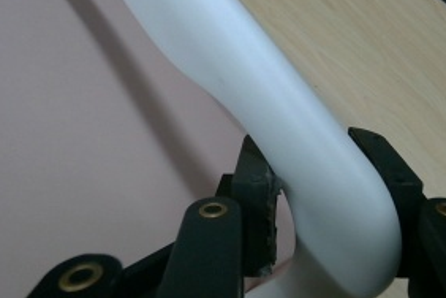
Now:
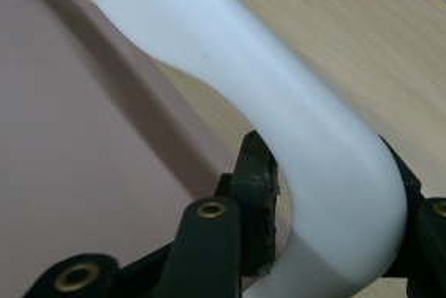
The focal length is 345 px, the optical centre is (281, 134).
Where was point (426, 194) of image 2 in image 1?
[428, 194]
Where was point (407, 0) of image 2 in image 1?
[425, 17]
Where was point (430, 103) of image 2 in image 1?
[440, 115]
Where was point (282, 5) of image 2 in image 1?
[307, 8]
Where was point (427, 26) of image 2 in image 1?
[442, 43]
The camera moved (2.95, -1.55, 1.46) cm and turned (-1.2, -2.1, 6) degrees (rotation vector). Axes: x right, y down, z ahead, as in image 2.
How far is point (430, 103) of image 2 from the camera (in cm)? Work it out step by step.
Match in image 1: (440, 115)
Lens distortion: small
Without the rotation = (440, 115) rotated by (1.2, 2.1, -6) degrees = (453, 90)
Parallax in x = 453 - 430 = 23 px
Pixels from centre = 453 - 281 = 172 px
Depth = (focal length · move right - pixels from centre · move ahead) / parallax = (345 · 2.95 - 172 · 1.46) / 23 = (1017.75 - 251.12) / 23 = 766.63 / 23 = 33.3 cm
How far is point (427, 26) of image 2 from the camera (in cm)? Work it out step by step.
Match in image 1: (442, 43)
Lens distortion: small
Without the rotation = (442, 43) rotated by (1.2, 2.1, -6) degrees = (448, 16)
Parallax in x = 448 - 427 = 21 px
Pixels from centre = 448 - 281 = 167 px
Depth = (focal length · move right - pixels from centre · move ahead) / parallax = (345 · 2.95 - 167 · 1.46) / 21 = (1017.75 - 243.82) / 21 = 773.93 / 21 = 36.9 cm
